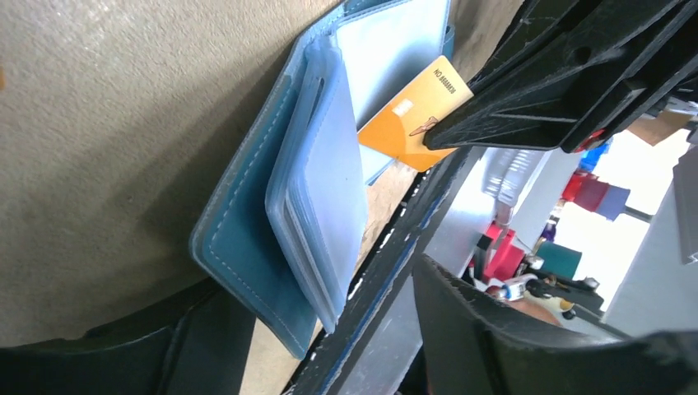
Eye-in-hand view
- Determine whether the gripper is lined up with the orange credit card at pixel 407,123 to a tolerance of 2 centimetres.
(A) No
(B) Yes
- (A) No
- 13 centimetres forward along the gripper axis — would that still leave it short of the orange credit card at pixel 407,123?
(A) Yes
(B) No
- (B) No
